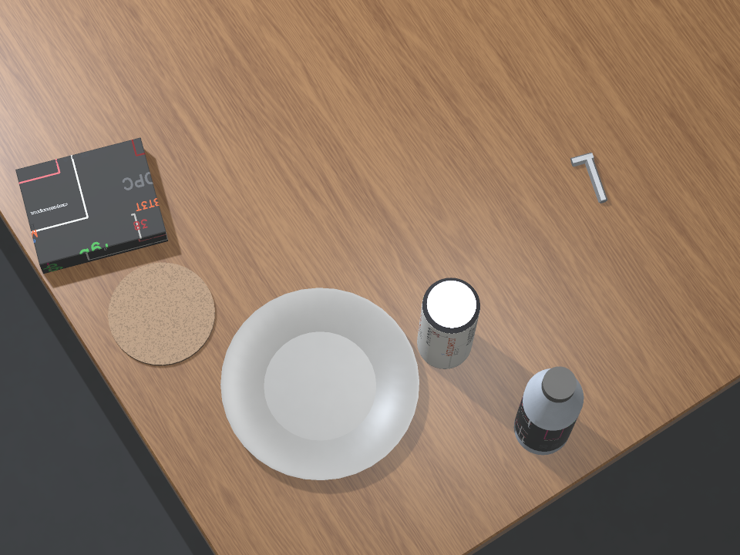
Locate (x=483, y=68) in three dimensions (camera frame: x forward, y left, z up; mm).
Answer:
(2206, -115, 211)

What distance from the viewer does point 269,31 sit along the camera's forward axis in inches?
87.17

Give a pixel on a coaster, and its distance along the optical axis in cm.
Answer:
[161,314], 211.9 cm

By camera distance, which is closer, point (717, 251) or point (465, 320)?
point (465, 320)

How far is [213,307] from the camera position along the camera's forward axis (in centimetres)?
212.2

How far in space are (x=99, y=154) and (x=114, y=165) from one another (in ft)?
0.060

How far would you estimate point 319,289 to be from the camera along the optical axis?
6.948 feet

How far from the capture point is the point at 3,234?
3139 millimetres

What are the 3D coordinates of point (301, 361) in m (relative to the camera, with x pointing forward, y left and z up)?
(2.108, 0.066, -0.081)

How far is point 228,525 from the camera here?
6.769 ft

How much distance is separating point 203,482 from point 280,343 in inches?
6.07

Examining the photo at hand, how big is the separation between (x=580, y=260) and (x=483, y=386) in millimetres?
161

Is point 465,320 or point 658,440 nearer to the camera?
point 465,320

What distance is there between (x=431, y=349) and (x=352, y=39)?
353 mm

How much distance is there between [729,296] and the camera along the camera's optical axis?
213.9 cm

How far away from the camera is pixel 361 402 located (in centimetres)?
209.6

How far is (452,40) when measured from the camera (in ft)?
7.266

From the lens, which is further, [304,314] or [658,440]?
[658,440]

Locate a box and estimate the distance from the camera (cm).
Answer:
[91, 205], 212.3 cm
